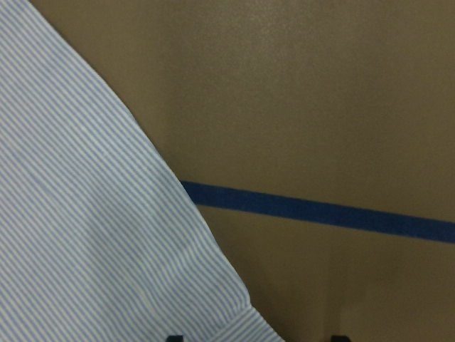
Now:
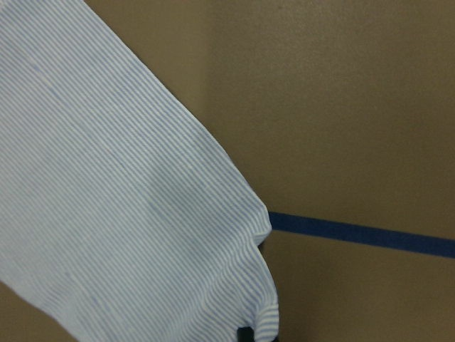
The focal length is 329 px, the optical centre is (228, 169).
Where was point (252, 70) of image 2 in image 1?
[165, 13]
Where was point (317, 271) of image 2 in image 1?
[240, 256]
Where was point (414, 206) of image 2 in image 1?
[351, 178]
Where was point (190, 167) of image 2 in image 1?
[85, 130]
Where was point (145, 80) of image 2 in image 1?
[29, 21]
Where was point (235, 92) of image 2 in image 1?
[143, 39]
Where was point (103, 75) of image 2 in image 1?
out of view
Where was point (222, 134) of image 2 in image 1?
[127, 90]
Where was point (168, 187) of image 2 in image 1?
[57, 155]
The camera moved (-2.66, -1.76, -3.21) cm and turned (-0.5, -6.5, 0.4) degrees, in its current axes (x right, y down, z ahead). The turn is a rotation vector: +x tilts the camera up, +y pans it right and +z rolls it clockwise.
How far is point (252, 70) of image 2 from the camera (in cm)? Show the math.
Match in image 1: (165, 13)
Lens distortion: small
Without the rotation = (165, 13) rotated by (0.5, 6.5, -0.4) degrees = (202, 12)
Parallax in y = 12 - 70 = -58 px
Pixels from centre = 12 - 169 = -157 px
Depth = (focal length * move down - pixels from centre * move ahead) / parallax = (329 * (-1.76) - (-157) * (-3.21)) / (-58) = (-579.04 - 503.97) / (-58) = -1083.01 / (-58) = 18.7 cm
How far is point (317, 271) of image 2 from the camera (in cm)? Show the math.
Match in image 1: (240, 256)
Lens distortion: small
Without the rotation = (240, 256) rotated by (0.5, 6.5, -0.4) degrees = (278, 254)
Parallax in x = 278 - 317 = -39 px
Pixels from centre = 278 - 228 = 50 px
Depth = (focal length * move right - pixels from centre * move ahead) / parallax = (329 * (-2.66) - 50 * (-3.21)) / (-39) = (-875.14 - (-160.5)) / (-39) = -714.64 / (-39) = 18.3 cm
